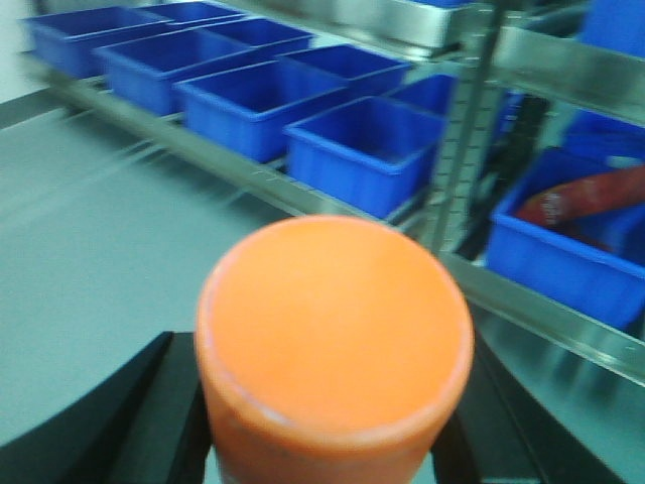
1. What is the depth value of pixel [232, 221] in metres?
Pixel [232, 221] is at a depth of 1.87 meters.
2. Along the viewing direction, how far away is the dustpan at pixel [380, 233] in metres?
No dustpan in view, so I can't say.
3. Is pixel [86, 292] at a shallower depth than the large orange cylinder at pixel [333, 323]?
No
